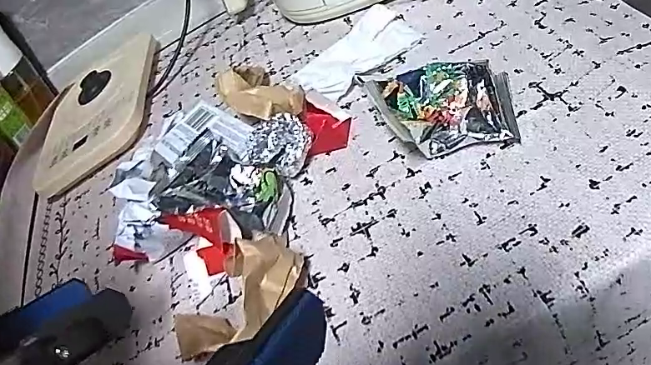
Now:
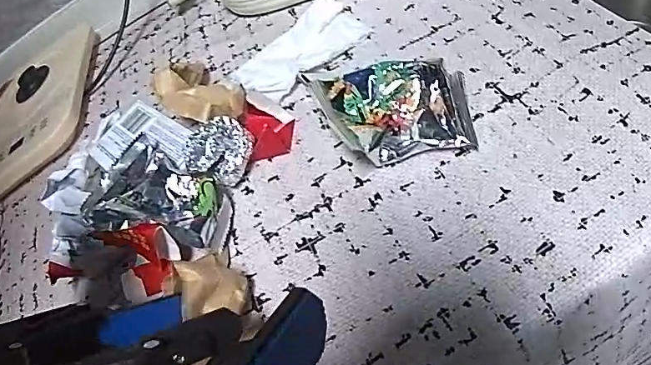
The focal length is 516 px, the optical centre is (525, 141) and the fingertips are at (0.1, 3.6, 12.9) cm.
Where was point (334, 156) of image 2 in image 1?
[388, 150]
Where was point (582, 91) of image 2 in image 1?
[617, 89]
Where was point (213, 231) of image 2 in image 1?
[273, 216]
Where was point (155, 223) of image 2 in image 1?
[219, 208]
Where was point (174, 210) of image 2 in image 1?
[237, 197]
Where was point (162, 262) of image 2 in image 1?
[224, 245]
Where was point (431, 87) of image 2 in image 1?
[477, 86]
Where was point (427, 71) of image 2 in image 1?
[474, 71]
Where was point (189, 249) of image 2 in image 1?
[251, 232]
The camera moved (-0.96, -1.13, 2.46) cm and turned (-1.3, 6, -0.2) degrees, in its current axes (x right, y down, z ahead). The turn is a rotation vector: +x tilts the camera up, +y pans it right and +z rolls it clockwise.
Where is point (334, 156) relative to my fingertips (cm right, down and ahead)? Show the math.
Match in image 1: (388, 150)
Lens distortion: small
Without the rotation = (388, 150) rotated by (1.3, -6, 0.2) degrees = (328, 138)
Parallax in y = 138 − 156 = -18 px
Pixels from centre = 138 − 141 = -3 px
Depth = (focal length × move down − pixels from centre × move ahead) / parallax = (516 × (-1.13) − (-3) × 2.46) / (-18) = (-583.08 − (-7.38)) / (-18) = -575.7 / (-18) = 32.0 cm
Right of the camera ≈ -12.5 cm
Down from the camera ≈ 1.0 cm
From the fingertips = (right, down, depth) − fingertips = (-12.5, 1.0, 32.0) − (0.1, 3.6, 12.9) = (-12.6, -2.6, 19.1) cm
If I closed now, would that point be between the fingertips? no
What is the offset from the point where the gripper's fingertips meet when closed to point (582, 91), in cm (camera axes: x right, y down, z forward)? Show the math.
Match in image 1: (617, 89)
Lens distortion: too large to triangulate
Depth by eye ≈ 33.0 cm
Right of the camera = (x − centre x) × depth / focal length = (582 − 525) × 33.0 / 516 = 3.6 cm
Down from the camera = (y − centre y) × depth / focal length = (91 − 141) × 33.0 / 516 = -3.2 cm
From the fingertips = (right, down, depth) − fingertips = (3.6, -3.2, 33.0) − (0.1, 3.6, 12.9) = (3.5, -6.8, 20.1) cm
If I closed now, would that point be between the fingertips? no
